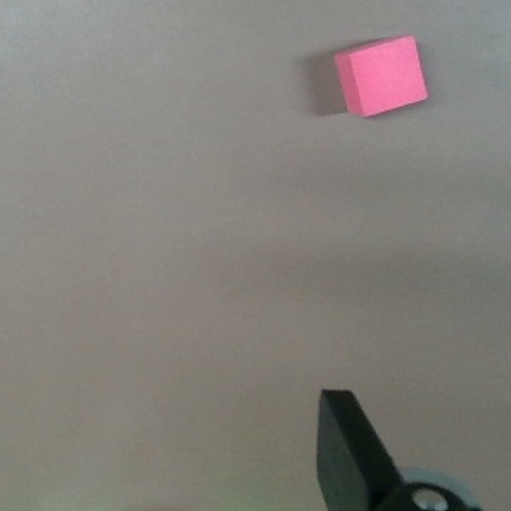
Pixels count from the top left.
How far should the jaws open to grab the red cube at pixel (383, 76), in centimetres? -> Roughly 7.2cm.
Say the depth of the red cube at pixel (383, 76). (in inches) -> Roughly 23.3in.
